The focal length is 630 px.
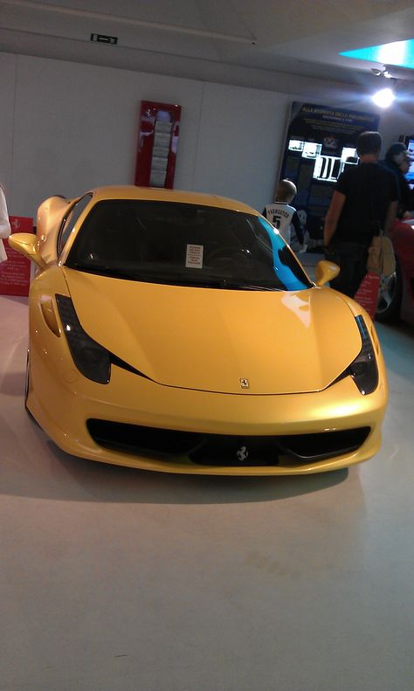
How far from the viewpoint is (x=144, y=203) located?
3.51 meters

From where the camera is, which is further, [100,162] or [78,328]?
[100,162]

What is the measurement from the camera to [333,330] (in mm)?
2902

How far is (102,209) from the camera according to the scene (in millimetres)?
3414

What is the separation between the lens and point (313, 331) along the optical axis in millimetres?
2857

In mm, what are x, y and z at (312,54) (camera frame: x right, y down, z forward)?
(1156, -3194, 6930)

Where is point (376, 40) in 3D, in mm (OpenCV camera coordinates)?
(1502, -2709, 5609)

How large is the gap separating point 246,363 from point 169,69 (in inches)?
264

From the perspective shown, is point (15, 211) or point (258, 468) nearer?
point (258, 468)

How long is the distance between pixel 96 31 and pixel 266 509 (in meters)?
6.86

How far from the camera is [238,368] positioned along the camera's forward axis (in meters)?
2.52

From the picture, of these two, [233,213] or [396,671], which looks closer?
[396,671]

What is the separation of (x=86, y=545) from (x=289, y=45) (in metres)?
5.98

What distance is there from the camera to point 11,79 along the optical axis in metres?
7.73

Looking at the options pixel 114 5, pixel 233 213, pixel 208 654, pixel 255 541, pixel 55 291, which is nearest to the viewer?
pixel 208 654

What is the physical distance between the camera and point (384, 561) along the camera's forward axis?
89.3 inches

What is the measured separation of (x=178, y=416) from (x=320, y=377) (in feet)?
2.12

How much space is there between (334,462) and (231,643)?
980 millimetres

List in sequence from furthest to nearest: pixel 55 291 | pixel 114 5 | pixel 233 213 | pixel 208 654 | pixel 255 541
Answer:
pixel 114 5
pixel 233 213
pixel 55 291
pixel 255 541
pixel 208 654

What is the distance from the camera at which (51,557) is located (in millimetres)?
2043

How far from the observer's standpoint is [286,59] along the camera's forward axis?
7.97 meters

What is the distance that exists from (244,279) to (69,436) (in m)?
1.29

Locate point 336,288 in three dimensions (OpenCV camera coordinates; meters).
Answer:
(0.99, -0.44, 4.84)
